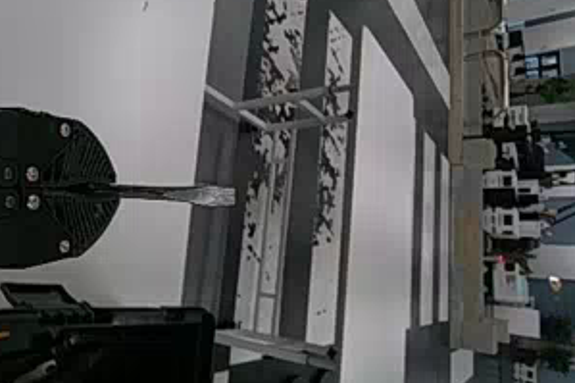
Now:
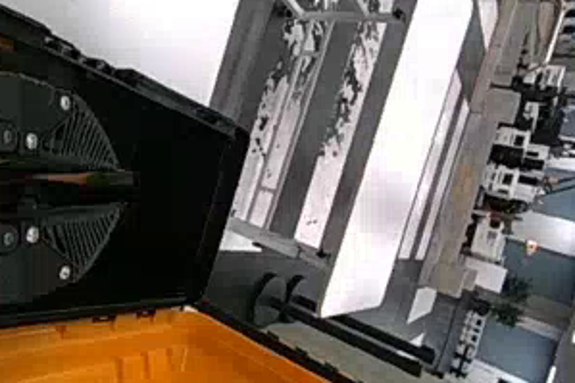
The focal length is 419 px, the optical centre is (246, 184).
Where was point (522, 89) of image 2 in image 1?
[494, 134]
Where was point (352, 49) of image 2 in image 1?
[321, 141]
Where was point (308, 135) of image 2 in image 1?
[297, 229]
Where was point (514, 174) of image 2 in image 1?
[513, 213]
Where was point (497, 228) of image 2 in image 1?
[513, 270]
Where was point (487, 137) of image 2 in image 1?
[475, 185]
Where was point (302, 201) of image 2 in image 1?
[306, 296]
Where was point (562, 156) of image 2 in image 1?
[554, 186]
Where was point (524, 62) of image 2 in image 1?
[487, 109]
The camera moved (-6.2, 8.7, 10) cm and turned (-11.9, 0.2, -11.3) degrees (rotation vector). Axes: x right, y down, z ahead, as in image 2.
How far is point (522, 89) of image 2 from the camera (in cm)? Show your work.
Same point in image 1: (494, 134)
Lens distortion: small
Corrected for the turn = (494, 134) rotated by (11.9, -0.2, 11.3) degrees = (515, 95)
Shift in x = 515 − 522 = -7 px, too small to triangulate
Depth by eye ≈ 624.9 cm
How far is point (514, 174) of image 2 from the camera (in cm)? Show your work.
Same point in image 1: (513, 213)
Lens distortion: small
Corrected for the turn = (513, 213) rotated by (11.9, -0.2, 11.3) degrees = (507, 178)
Shift in x = 507 − 514 = -7 px, too small to triangulate
Depth by eye ≈ 751.0 cm
